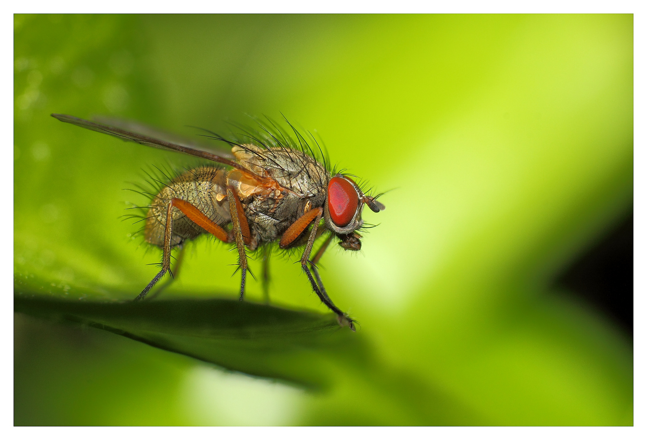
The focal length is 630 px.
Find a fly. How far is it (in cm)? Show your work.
Position in the image: (251, 201)
Edge pixels: (54, 116), (360, 227)
Span in the image = √((360 − 54)² + (227 − 116)²) = 326 px
Real span ≈ 1.1 cm
Distance from the camera = focal length × real span / span in the image = 630 × 1.1 / 326 = 2.1 cm
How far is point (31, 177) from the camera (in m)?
0.02
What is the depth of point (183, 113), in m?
0.03
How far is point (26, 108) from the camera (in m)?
0.02
